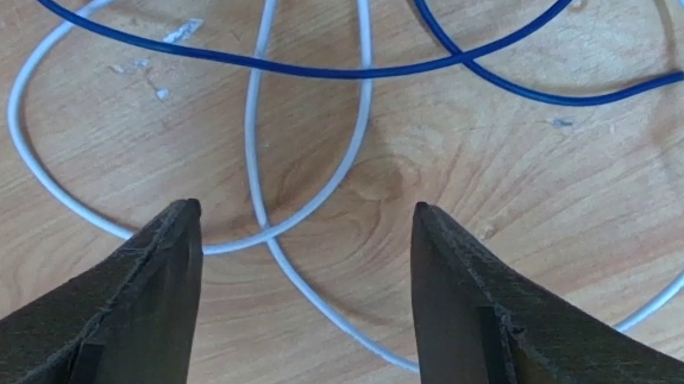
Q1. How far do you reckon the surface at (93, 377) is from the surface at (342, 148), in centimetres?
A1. about 9 centimetres

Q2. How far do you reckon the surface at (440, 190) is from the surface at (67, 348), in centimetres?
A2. about 10 centimetres

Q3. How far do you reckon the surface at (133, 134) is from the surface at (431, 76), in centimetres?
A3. about 6 centimetres

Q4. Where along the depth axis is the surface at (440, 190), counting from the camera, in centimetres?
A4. about 16 centimetres

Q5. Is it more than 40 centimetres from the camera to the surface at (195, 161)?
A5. no

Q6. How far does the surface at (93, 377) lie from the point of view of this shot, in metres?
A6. about 0.08 metres

